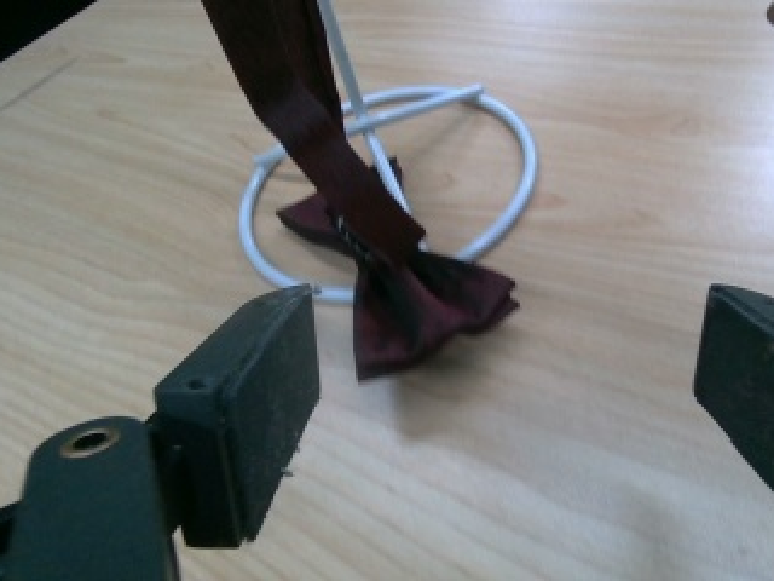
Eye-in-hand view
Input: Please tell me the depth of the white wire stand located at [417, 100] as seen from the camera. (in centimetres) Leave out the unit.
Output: 27.7
